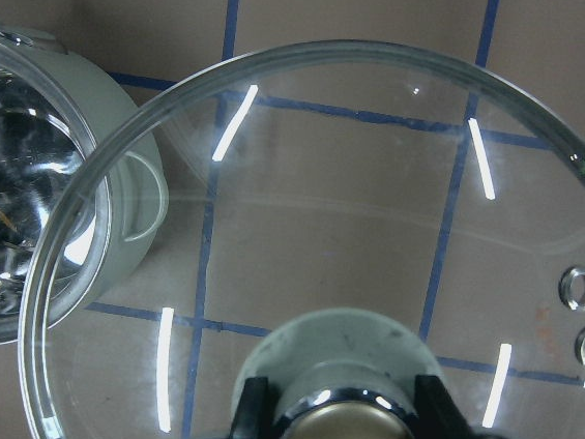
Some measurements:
If you measured from the camera, would the surface at (28,412) or the surface at (402,316) be closer?
(1) the surface at (28,412)
(2) the surface at (402,316)
-> 1
Is the surface at (510,360) or the surface at (46,92) the nearer one?
(1) the surface at (510,360)
(2) the surface at (46,92)
-> 2
please estimate depth for the surface at (329,113)
(1) 4.0 inches
(2) 1.9 inches
(3) 8.5 inches
(4) 18.2 inches
-> 4
From the camera, how far is the surface at (187,65)?
(1) 18.2 inches
(2) 6.3 inches
(3) 30.7 inches
(4) 10.7 inches
-> 1
what depth is the surface at (28,175) at
(1) 17.6 inches
(2) 33.3 inches
-> 1
Calculate the distance from the surface at (510,360) to the surface at (28,412).
(1) 40.1 inches
(2) 17.9 inches
(3) 59.9 inches
(4) 26.8 inches
-> 2
